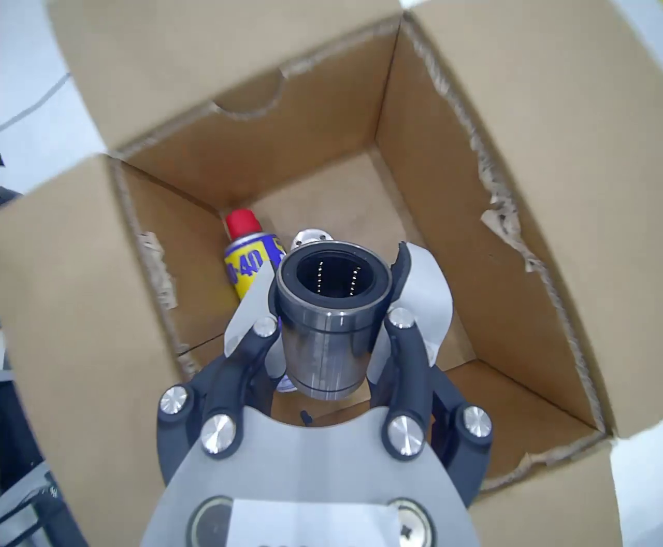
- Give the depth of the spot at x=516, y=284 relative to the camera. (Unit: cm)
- Approximately 16.0 centimetres.
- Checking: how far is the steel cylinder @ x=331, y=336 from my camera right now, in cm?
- Approximately 9.7 centimetres.
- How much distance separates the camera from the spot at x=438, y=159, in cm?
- Approximately 18.1 centimetres.
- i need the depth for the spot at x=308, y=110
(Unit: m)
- Approximately 0.205 metres.
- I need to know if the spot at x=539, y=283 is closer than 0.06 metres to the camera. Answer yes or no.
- No.
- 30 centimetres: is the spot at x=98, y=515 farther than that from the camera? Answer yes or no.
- No.
